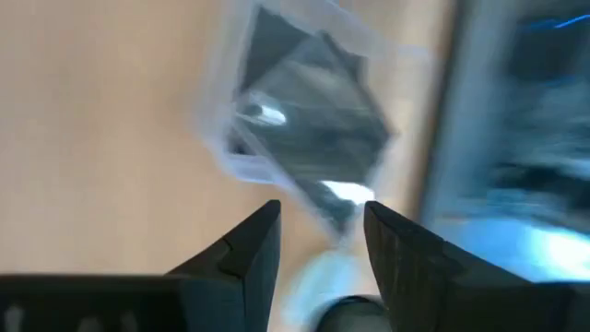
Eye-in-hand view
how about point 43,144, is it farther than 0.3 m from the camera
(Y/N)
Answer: N.
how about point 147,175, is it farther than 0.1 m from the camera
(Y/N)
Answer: Y.
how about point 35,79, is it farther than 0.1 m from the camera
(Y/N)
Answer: Y.
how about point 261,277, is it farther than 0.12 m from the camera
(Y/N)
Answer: N.
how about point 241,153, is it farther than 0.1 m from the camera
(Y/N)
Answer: Y.
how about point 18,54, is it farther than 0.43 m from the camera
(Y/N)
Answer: N.
